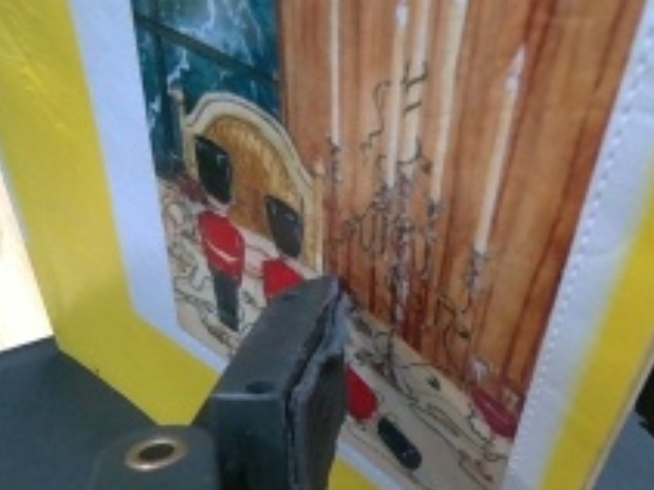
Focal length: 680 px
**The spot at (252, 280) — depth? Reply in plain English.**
It's 0.119 m away.

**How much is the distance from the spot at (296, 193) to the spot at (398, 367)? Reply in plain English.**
My estimate is 0.029 m.

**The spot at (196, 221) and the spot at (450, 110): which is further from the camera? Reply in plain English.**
Farther: the spot at (196, 221)

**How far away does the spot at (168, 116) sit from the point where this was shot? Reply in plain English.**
Close to 0.111 m.

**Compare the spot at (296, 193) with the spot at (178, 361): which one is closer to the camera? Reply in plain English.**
The spot at (296, 193) is in front.

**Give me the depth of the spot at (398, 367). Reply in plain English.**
Around 0.097 m.

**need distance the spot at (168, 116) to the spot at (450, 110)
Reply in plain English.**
Around 0.054 m.

